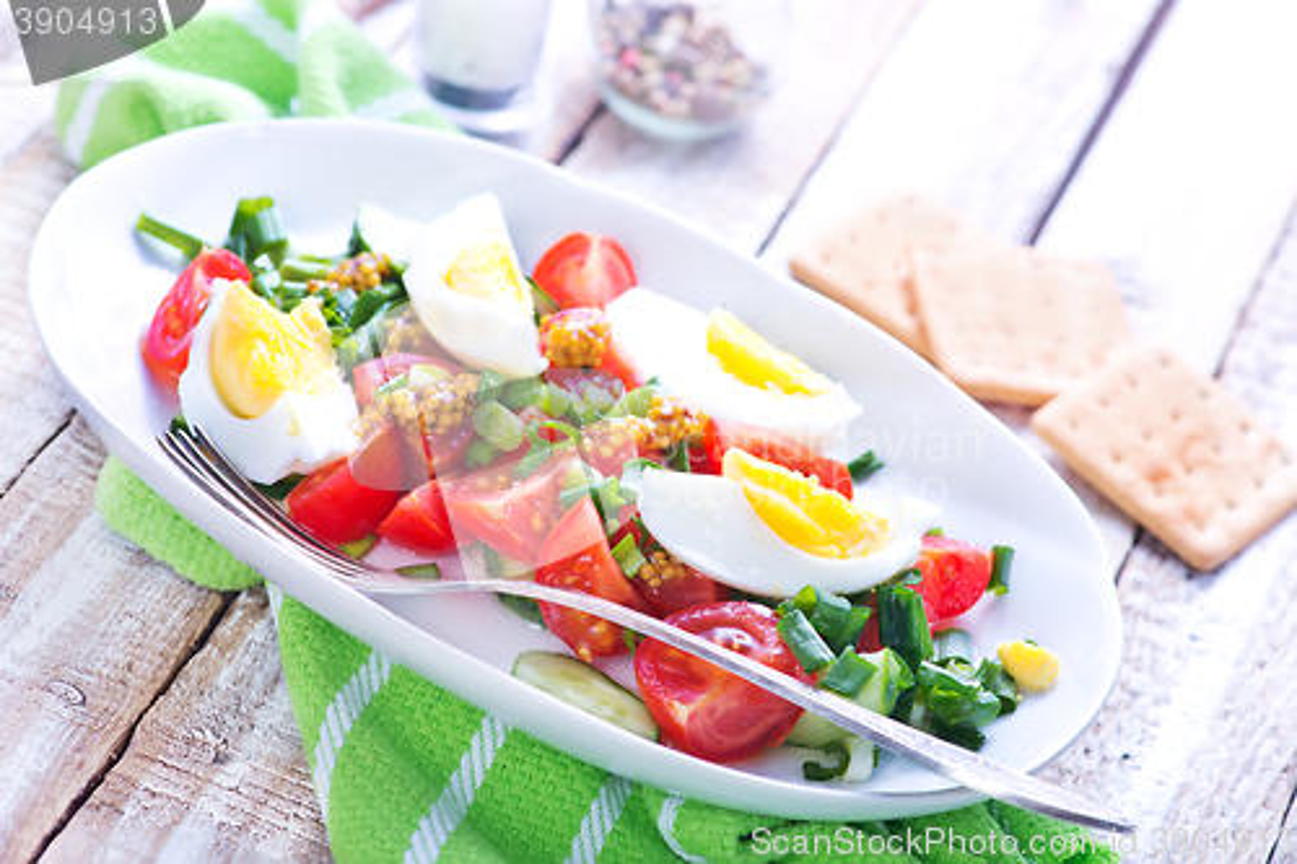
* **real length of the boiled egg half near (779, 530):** 2.1 inches
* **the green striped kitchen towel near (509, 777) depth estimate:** 12.4 inches
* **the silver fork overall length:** 7.0 inches
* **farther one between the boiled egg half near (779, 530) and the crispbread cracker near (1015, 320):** The crispbread cracker
